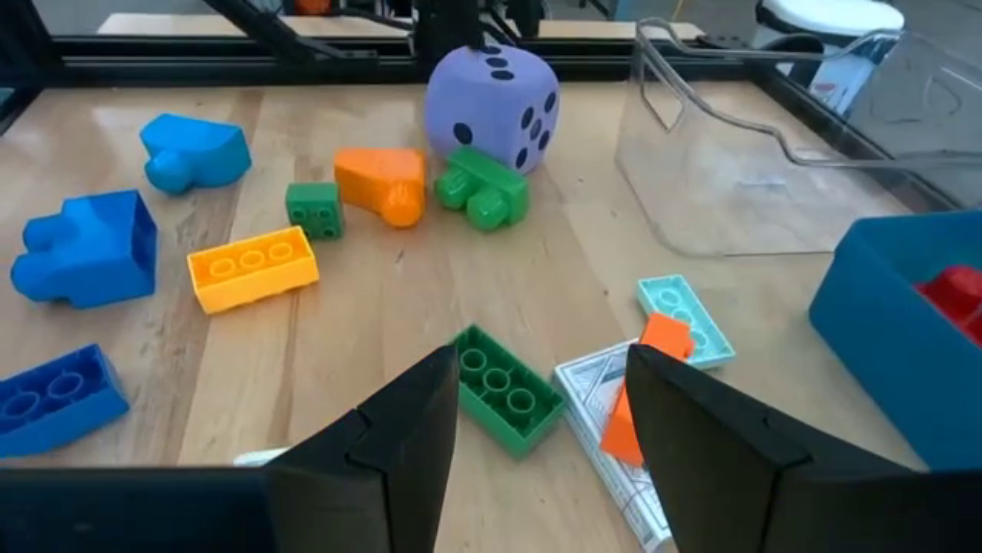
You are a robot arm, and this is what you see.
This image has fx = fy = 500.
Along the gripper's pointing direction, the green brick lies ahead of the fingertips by 4.3 inches.
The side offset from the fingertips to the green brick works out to 0.2 inches to the left.
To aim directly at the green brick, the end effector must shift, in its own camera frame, down.
